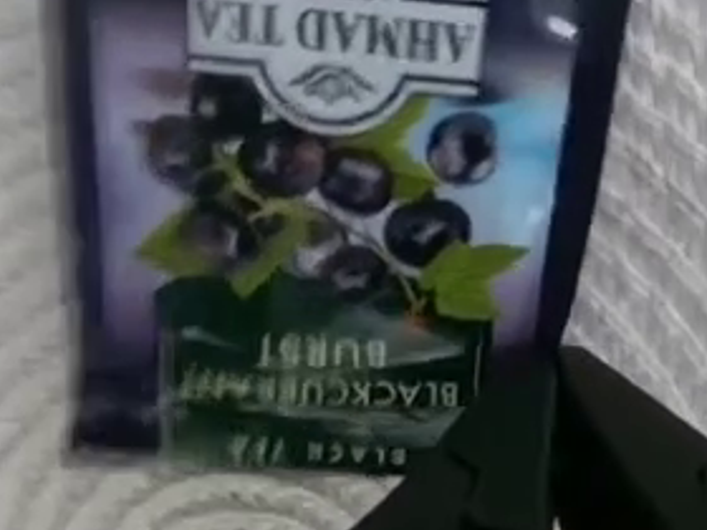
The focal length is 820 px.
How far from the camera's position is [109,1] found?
9.6cm

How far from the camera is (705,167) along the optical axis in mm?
97

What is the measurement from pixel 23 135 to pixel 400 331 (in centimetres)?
5.7

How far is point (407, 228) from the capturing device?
0.098 meters

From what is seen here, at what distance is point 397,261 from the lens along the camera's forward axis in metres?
0.100

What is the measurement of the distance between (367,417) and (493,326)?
0.020 metres

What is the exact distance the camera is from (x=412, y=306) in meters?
0.101

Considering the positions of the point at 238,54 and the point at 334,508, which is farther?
the point at 334,508

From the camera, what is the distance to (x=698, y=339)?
102mm

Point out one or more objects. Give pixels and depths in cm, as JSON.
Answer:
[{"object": "black tea packet", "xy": [324, 172], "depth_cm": 9.7}]

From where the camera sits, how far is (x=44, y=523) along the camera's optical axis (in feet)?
0.423

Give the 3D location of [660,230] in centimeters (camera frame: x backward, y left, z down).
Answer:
(-10.0, -3.9, -0.4)

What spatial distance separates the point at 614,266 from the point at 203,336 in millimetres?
53

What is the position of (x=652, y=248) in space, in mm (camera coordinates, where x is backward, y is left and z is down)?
(-101, -39, -2)

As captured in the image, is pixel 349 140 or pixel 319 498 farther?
pixel 319 498

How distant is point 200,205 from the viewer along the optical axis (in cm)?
10.1

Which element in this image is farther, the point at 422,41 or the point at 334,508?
the point at 334,508

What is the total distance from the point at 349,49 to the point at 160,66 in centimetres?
2.2
